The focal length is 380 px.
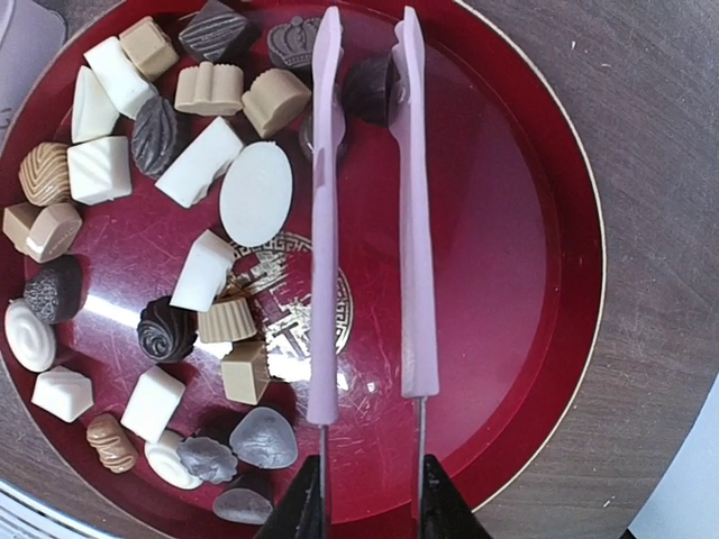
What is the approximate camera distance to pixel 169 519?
16.5 centimetres

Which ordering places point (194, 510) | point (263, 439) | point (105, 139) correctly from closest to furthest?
point (105, 139) → point (263, 439) → point (194, 510)

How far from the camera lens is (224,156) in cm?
13.1

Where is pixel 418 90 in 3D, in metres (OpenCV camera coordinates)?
(0.015, -0.049, 0.098)

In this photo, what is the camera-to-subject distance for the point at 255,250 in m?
0.156

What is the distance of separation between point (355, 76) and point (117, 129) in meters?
0.105

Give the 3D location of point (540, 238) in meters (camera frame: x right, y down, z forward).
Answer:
(0.085, -0.014, 0.172)

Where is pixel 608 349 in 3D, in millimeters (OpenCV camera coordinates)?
(146, 50, 194)

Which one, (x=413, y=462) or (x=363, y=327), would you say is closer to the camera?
(x=363, y=327)

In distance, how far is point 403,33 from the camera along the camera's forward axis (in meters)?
0.103

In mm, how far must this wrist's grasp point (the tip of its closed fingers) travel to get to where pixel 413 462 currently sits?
114

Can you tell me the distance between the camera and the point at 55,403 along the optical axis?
0.135m

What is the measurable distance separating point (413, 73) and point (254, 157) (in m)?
0.067

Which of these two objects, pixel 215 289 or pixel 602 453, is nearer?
pixel 215 289

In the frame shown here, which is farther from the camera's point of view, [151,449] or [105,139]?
[151,449]

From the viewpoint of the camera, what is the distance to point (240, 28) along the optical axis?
123 millimetres

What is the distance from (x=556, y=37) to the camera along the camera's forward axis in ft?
0.507

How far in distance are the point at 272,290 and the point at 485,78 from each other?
0.133 meters

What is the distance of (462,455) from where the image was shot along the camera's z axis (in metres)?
0.192

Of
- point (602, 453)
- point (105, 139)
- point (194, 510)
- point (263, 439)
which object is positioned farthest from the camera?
point (602, 453)

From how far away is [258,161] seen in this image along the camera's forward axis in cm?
13.4

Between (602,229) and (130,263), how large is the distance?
213 mm

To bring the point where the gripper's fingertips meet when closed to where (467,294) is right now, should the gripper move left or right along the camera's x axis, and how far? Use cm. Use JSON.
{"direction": "right", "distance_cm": 4.6}

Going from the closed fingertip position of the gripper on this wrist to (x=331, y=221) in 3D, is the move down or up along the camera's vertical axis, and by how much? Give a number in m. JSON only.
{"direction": "up", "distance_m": 0.065}

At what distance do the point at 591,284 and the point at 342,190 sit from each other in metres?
0.123

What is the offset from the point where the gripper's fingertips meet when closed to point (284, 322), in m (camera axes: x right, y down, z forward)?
(-0.037, -0.030, 0.072)

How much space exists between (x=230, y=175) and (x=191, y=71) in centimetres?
4.5
